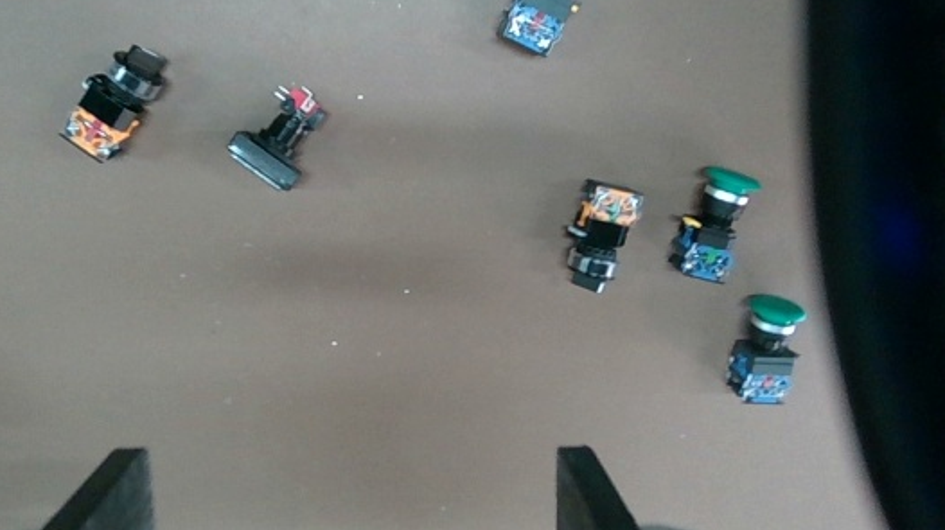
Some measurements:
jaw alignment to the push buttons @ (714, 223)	24 cm right, 2 cm up.
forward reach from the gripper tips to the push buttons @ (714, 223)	33 cm.
